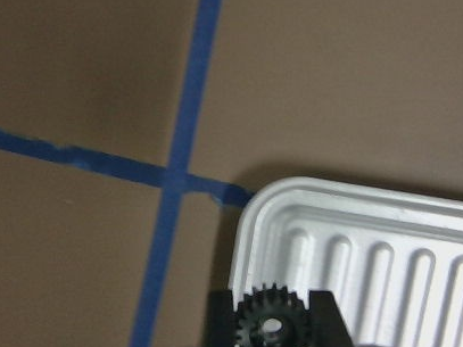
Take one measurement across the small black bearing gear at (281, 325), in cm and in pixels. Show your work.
Actual size ≈ 1.9 cm
Endpoints: (237, 325), (308, 325)
Size in pixels = 308 − 237 = 71 px
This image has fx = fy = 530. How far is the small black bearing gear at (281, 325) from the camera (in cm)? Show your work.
Distance from the camera = focal length × actual size ÷ size in pixels = 530 × 1.9 ÷ 71 = 14.2 cm
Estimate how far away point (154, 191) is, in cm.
24.3
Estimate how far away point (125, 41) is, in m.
0.236
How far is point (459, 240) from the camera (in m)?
0.247
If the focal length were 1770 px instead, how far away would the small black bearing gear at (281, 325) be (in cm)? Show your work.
Distance from the camera = focal length × actual size ÷ size in pixels = 1770 × 1.9 ÷ 71 = 47.4 cm
